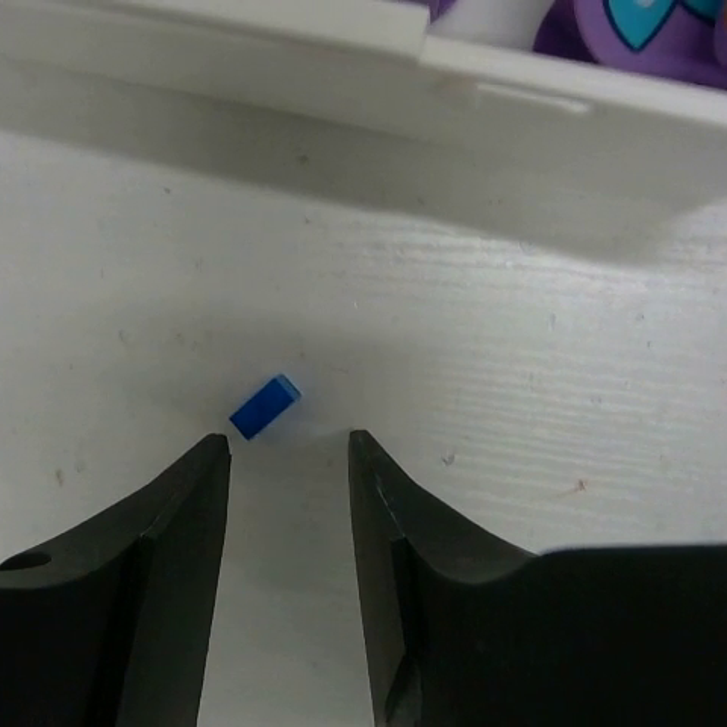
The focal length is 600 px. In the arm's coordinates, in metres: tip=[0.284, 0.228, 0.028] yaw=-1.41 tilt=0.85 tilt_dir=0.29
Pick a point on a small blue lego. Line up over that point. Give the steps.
Small blue lego: pixel (277, 394)
Going straight down, the gripper lands at: (292, 441)
Gap right in the picture ≈ -0.003 m
Gap up in the picture ≈ 0.012 m
Picture right, in the arm's axes = (cos(yaw), sin(yaw)) = (cos(-1.41), sin(-1.41)) = (0.160, -0.987)
Picture up, in the arm's axes = (-sin(yaw), cos(yaw)) = (0.987, 0.160)
Move = gap right × picture right + gap up × picture up = -0.003 × (0.160, -0.987) + 0.012 × (0.987, 0.160) = (0.011, 0.005) m
New position = tip + move = (0.284, 0.228) + (0.011, 0.005) = (0.295, 0.233) m
Length of the move = √(0.011² + 0.005²) = 0.012 m
Already lined up (within 0.02 m)? 0.012 < 0.02, so yes
